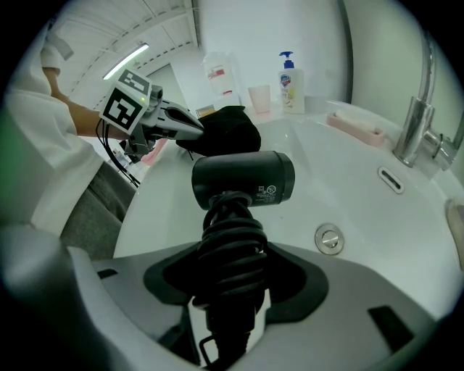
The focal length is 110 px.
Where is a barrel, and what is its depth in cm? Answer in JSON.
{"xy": [243, 178], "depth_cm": 11.8}
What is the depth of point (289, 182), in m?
0.12
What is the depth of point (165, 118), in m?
0.16
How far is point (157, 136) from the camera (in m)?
0.18
